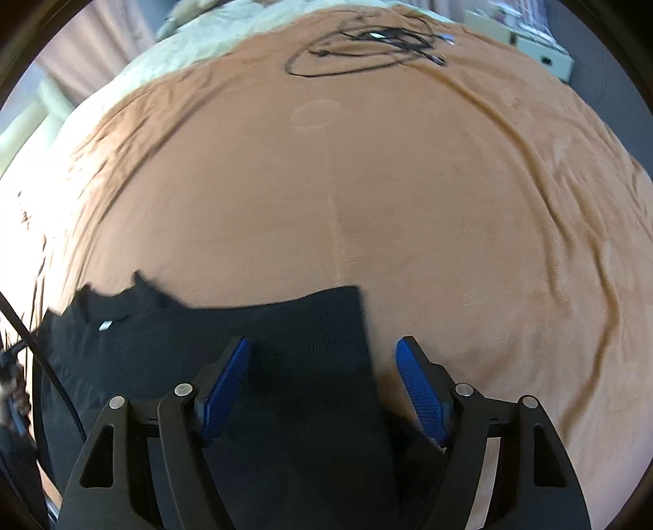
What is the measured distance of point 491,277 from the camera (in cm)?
12.2

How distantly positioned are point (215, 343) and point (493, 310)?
164 millimetres

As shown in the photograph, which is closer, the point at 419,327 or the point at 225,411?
the point at 225,411

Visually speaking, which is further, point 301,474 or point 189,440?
point 301,474

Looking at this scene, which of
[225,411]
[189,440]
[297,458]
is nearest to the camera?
[189,440]

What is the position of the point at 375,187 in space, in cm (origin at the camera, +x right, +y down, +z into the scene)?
(3.3, -5.8, 15.7)

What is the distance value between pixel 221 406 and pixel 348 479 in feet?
0.275

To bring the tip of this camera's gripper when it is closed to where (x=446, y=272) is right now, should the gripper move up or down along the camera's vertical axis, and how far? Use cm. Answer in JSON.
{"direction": "up", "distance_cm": 3.9}

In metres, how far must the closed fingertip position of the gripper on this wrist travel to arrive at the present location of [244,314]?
0.058

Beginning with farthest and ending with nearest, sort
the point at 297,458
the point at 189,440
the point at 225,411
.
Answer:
1. the point at 297,458
2. the point at 225,411
3. the point at 189,440

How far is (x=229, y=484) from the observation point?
11.3 cm

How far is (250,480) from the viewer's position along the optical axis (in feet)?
0.373

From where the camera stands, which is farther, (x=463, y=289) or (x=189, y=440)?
(x=463, y=289)

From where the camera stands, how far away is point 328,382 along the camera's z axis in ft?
0.429

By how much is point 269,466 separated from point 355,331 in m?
0.096

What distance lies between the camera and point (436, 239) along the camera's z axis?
0.137m

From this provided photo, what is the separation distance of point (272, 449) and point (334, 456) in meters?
0.036

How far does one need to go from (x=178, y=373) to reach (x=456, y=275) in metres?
0.182

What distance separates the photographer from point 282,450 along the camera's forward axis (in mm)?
120

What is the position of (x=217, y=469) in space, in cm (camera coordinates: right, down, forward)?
(-6.8, 12.2, 11.8)

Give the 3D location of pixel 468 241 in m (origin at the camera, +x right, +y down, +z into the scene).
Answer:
(0.084, -0.021, 0.132)

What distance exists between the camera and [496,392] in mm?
102

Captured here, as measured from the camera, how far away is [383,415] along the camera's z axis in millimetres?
120

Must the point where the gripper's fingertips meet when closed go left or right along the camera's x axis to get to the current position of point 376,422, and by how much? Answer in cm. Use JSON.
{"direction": "right", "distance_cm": 2.7}

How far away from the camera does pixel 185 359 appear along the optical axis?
0.479 feet

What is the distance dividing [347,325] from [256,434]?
3.31 inches

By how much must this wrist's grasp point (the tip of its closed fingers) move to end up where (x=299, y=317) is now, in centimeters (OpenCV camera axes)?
(-1.5, -1.3, 1.6)
